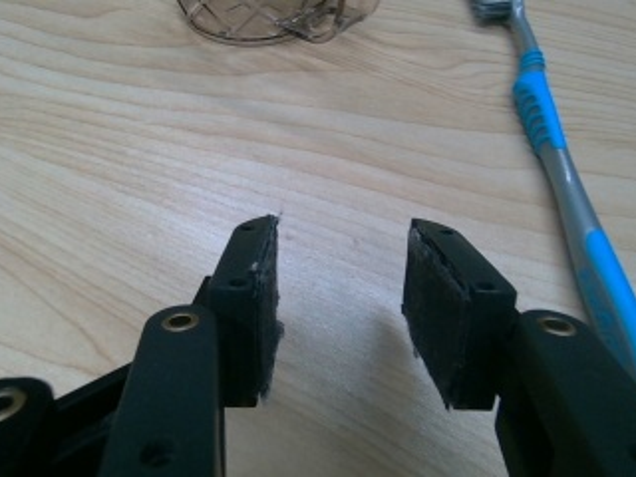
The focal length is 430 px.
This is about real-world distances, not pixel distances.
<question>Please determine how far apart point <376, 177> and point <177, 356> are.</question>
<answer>About 9.9 centimeters apart.</answer>
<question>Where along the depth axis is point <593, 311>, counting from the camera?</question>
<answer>Looks like 11.8 centimeters.</answer>
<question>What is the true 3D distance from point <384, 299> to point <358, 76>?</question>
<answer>It comes to 9.3 centimeters.</answer>
